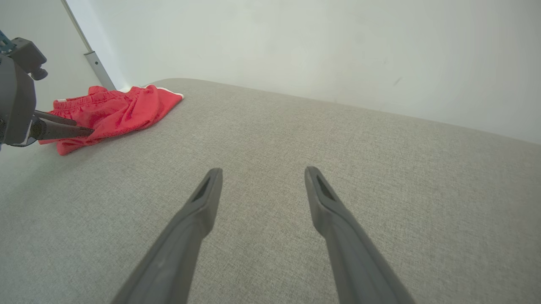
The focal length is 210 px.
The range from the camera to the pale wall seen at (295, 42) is 47.2 centimeters.
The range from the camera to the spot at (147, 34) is 70.9 centimeters.
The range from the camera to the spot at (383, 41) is 38.7 centimeters.
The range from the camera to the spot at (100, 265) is 17.9 centimeters.
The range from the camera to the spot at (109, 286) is 16.6 centimeters.
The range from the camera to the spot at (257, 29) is 50.1 centimeters.
